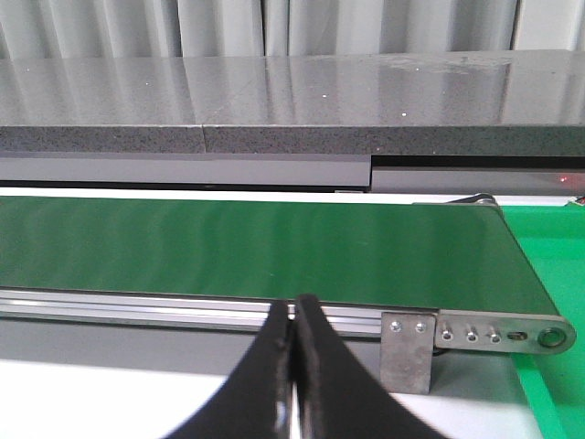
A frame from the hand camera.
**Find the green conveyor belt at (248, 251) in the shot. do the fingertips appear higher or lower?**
Lower

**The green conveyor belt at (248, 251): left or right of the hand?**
Left

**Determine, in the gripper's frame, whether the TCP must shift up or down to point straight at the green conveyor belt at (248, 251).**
Down

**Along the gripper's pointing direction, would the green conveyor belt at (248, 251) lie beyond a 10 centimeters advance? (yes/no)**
Yes

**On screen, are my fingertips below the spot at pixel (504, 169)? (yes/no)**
Yes

